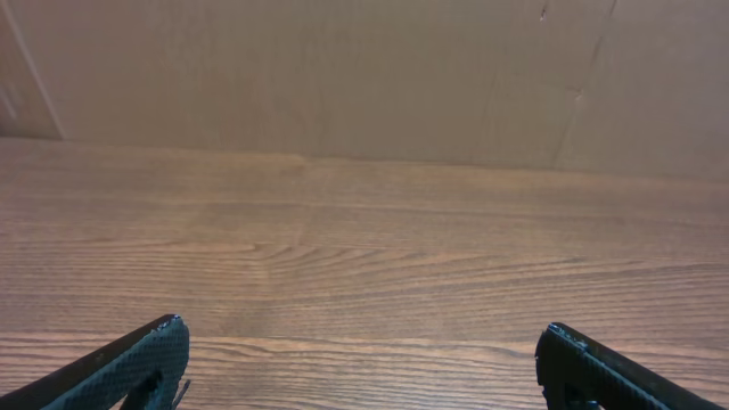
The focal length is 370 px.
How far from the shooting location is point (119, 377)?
0.228ft

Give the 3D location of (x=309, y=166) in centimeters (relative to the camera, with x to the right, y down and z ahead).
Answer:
(-8.6, -6.0, 57.3)

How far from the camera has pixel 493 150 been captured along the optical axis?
2.033 feet

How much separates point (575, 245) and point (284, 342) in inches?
14.06

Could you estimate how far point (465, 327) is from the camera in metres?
0.32

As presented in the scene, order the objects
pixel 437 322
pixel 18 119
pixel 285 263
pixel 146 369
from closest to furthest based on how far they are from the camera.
pixel 146 369
pixel 437 322
pixel 285 263
pixel 18 119

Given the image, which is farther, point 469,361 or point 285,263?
point 285,263

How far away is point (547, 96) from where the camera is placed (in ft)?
1.88

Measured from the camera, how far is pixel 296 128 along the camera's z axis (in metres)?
0.59

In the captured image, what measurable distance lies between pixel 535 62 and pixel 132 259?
0.58 metres

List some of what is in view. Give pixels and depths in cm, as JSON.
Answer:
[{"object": "plain tan board wall", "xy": [341, 79], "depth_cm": 54.8}]

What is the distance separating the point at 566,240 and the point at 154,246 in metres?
0.47

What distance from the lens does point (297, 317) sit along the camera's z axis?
31.5 centimetres

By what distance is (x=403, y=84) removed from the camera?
0.56m

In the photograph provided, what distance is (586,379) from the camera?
7.6 cm

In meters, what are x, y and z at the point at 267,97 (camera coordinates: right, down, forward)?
(-0.149, -0.165, 0.560)

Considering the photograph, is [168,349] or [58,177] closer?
[168,349]

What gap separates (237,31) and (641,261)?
0.59 m
